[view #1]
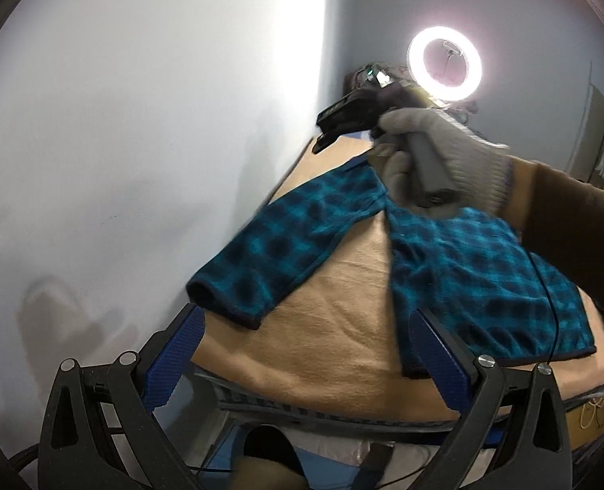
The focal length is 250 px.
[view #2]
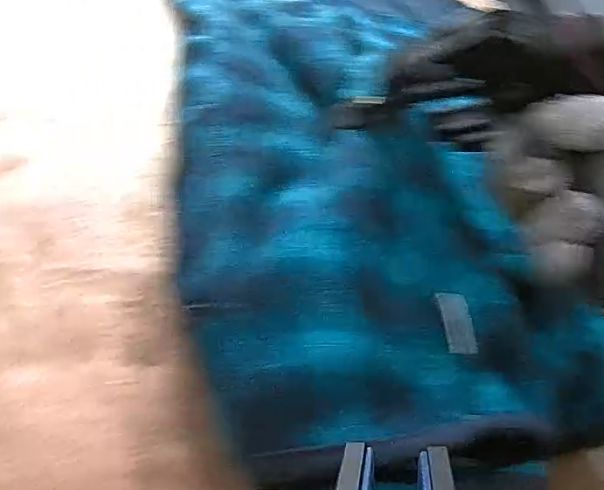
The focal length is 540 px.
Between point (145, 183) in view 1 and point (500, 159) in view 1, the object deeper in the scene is point (145, 183) in view 1.
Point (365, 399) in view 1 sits 22 centimetres from the camera.
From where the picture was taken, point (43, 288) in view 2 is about 24 centimetres away.
